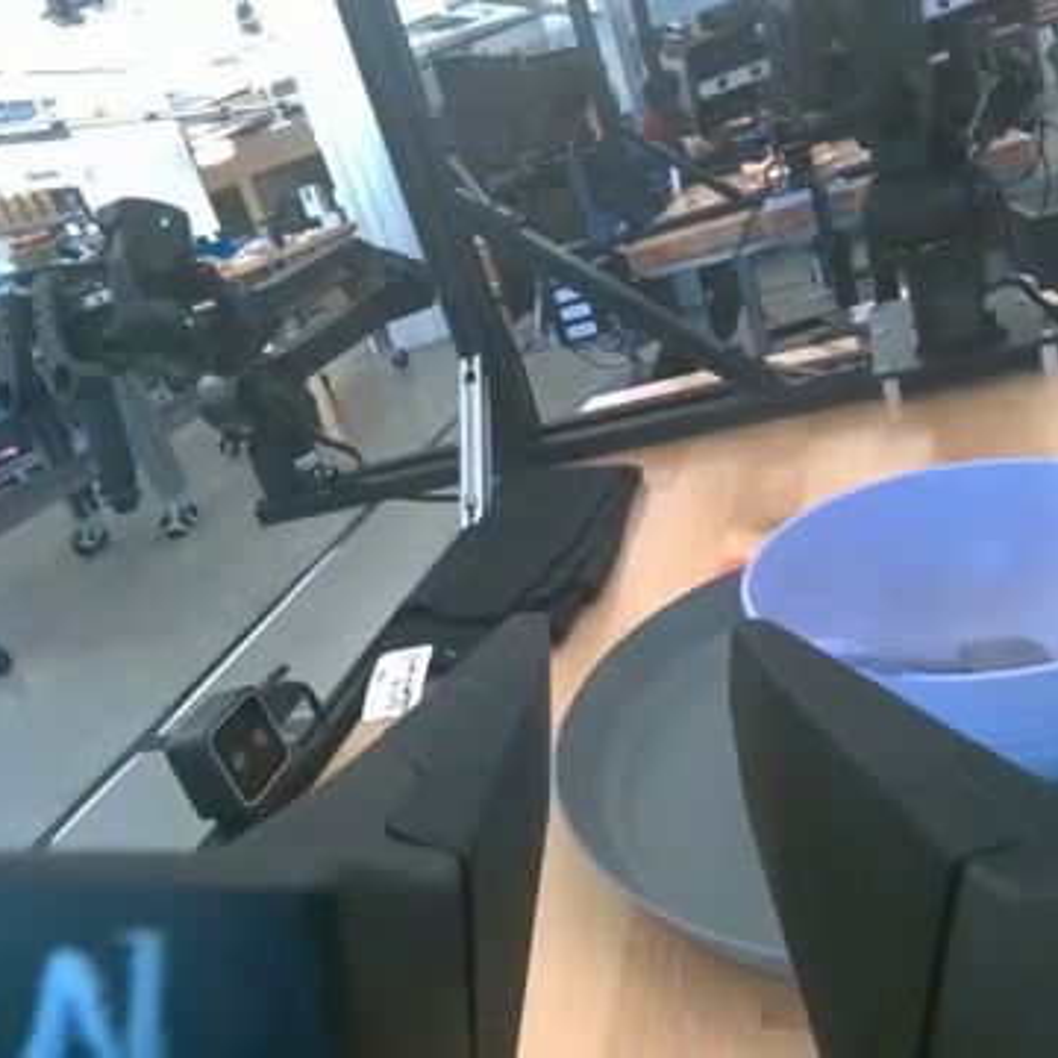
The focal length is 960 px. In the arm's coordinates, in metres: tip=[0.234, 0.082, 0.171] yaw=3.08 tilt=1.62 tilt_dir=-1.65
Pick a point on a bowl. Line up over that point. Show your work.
Bowl: pixel (991, 601)
Spot straight below the gripper: below the picture
Gap right in the picture: about 0.127 m
Gap up in the picture: about 0.257 m
Picture right, in the arm's axes = (cos(yaw), sin(yaw)) = (cos(3.08), sin(3.08)) = (-0.998, 0.062)
Picture up, in the arm's axes = (-sin(yaw), cos(yaw)) = (-0.062, -0.998)
Move = gap right * picture right + gap up * picture up = 0.127 * (-0.998, 0.062) + 0.257 * (-0.062, -0.998) = (-0.143, -0.249) m
Target = tip + move = (0.234, 0.082) + (-0.143, -0.249) = (0.091, -0.167) m
Length of the move = sqrt((-0.143)^2 + (-0.249)^2) = 0.287 m
Lined up already (within 0.02 m)? 0.287 >= 0.02, so no
